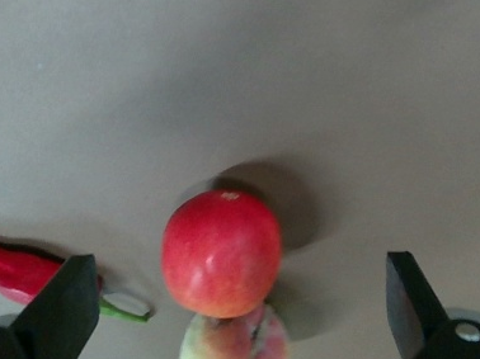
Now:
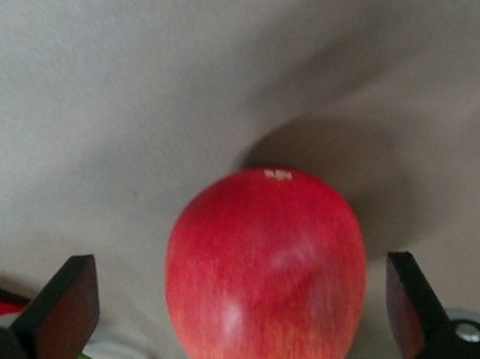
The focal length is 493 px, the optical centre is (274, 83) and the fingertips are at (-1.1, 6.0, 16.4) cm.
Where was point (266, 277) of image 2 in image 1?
[216, 253]
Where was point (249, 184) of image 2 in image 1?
[211, 201]
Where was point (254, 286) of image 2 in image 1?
[209, 258]
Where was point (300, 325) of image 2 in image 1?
[232, 280]
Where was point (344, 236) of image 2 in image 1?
[265, 233]
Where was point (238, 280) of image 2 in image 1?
[200, 255]
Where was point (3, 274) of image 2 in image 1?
[53, 243]
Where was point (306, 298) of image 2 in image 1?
[237, 266]
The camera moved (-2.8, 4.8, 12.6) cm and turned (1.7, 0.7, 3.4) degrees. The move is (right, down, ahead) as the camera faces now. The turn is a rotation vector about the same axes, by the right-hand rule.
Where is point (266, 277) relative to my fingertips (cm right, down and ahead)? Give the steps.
Same point in image 1: (216, 253)
Lens distortion: small
Without the rotation = (216, 253) rotated by (-1.7, -0.7, -3.4) degrees = (220, 273)
Shift in x = 220 - 266 = -46 px
Pixels from centre = 220 - 274 = -54 px
Depth = (focal length * move right - pixels from centre * move ahead) / shift = (493 * (-2.8) - (-54) * 12.6) / (-46) = (-1380.4 - (-680.4)) / (-46) = -700 / (-46) = 15.2 cm
Right of the camera = (x - centre x) * depth / focal length = (266 - 274) * 15.2 / 493 = -0.2 cm
Down from the camera = (y - centre y) * depth / focal length = (277 - 83) * 15.2 / 493 = 6.0 cm
From the fingertips = (right, down, depth) - fingertips = (-0.2, 6.0, 15.2) - (-1.1, 6.0, 16.4) = (0.9, 0.0, -1.2) cm
Is that point where the fingertips would close? yes
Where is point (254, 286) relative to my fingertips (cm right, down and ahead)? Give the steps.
Same point in image 1: (209, 258)
Lens distortion: small
Without the rotation = (209, 258) rotated by (-1.7, -0.7, -3.4) degrees = (213, 279)
Shift in x = 213 - 254 = -41 px
Pixels from centre = 213 - 274 = -61 px
Depth = (focal length * move right - pixels from centre * move ahead) / shift = (493 * (-2.8) - (-61) * 12.6) / (-41) = (-1380.4 - (-768.6)) / (-41) = -611.8 / (-41) = 14.9 cm
Right of the camera = (x - centre x) * depth / focal length = (254 - 274) * 14.9 / 493 = -0.6 cm
Down from the camera = (y - centre y) * depth / focal length = (286 - 83) * 14.9 / 493 = 6.1 cm
From the fingertips = (right, down, depth) - fingertips = (-0.6, 6.1, 14.9) - (-1.1, 6.0, 16.4) = (0.5, 0.1, -1.5) cm
Is that point where the fingertips would close? yes
